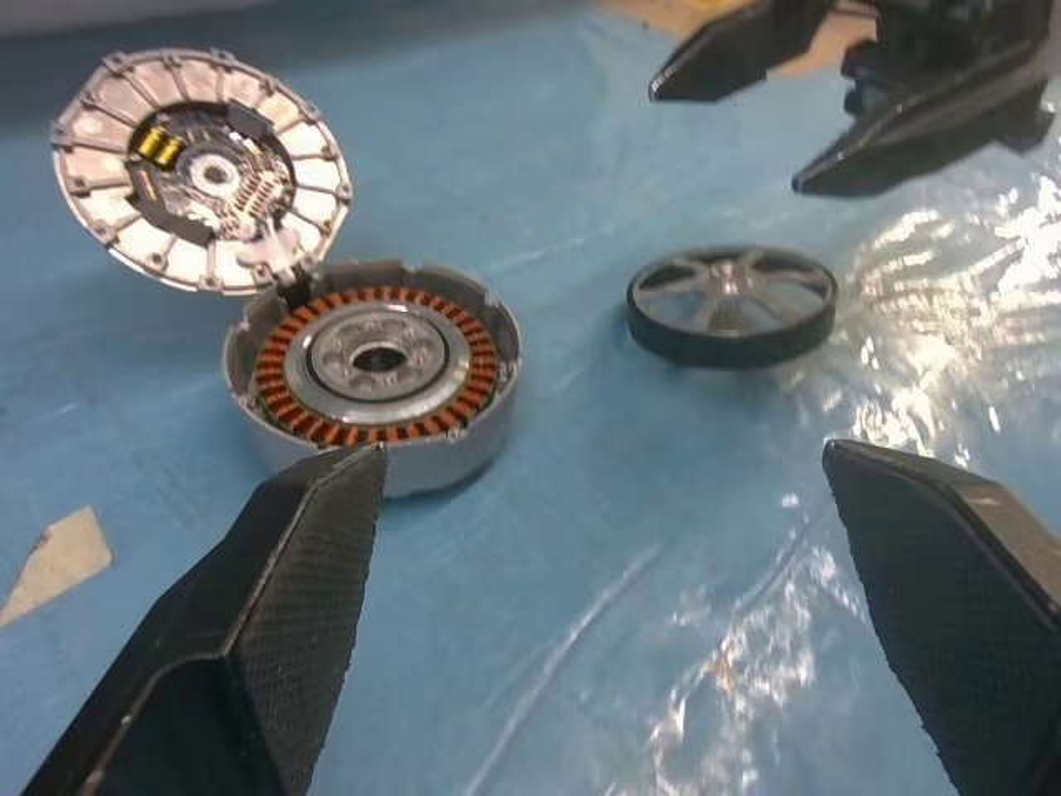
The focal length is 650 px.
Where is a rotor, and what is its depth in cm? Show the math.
Location: (731, 305)
Endpoints: (627, 306), (836, 306)
Size in pixels = 836 - 627 = 209 px
True size: about 7.9 cm
Depth = focal length * true size / size in pixels = 650 * 7.9 / 209 = 24.6 cm
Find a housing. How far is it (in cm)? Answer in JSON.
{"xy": [375, 375], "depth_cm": 20.5}
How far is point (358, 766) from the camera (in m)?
0.156
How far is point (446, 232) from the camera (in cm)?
32.3
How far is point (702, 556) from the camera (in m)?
0.205
